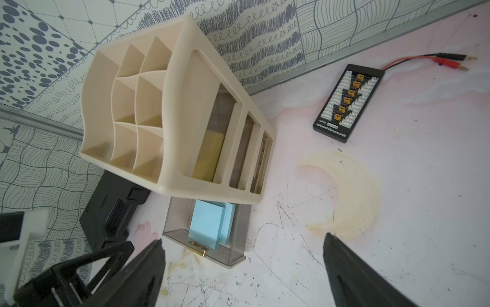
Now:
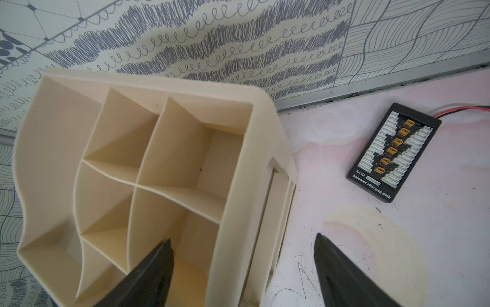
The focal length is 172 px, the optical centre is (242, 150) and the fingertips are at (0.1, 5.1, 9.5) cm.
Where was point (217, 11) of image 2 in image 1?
[199, 9]
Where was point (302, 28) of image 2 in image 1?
[260, 13]
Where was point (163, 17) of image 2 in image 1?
[165, 18]
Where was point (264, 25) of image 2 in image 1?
[232, 15]
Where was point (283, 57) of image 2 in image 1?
[254, 39]
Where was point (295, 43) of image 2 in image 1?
[259, 26]
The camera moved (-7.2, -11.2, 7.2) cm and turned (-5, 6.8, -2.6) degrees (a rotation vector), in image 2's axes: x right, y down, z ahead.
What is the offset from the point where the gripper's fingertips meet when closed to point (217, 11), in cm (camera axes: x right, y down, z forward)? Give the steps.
Same point in image 1: (199, 9)
Lens distortion: small, but non-square pixels can throw off triangulation
Estimated depth: about 20.4 cm
Right of the camera: about -3.0 cm
Down from the camera: about -15.3 cm
From the fingertips = (right, down, depth) - fingertips = (-3.0, -15.3, 20.4) - (0.1, 5.1, 9.5) = (-3.1, -20.4, 10.9) cm
Would closing now pinch that exact spot? no
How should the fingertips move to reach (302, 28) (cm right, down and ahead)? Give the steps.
Same point in image 1: (260, 13)
Lens distortion: small
Without the rotation = (260, 13) rotated by (5, -6.8, 2.6) degrees = (247, -12)
Disparity in x = 247 - 302 = -55 px
Pixels from centre = 247 - 242 = 5 px
Depth = (focal length * move right - pixels from centre * move ahead) / disparity = (172 * (-7.2) - 5 * 7.2) / (-55) = (-1238.4 - 36) / (-55) = -1274.4 / (-55) = 23.2 cm
Right of the camera: about 8.1 cm
Down from the camera: about -15.4 cm
From the fingertips = (right, down, depth) - fingertips = (8.1, -15.4, 23.2) - (0.1, 5.1, 9.5) = (8.0, -20.5, 13.7) cm
Would closing now pinch that exact spot? no
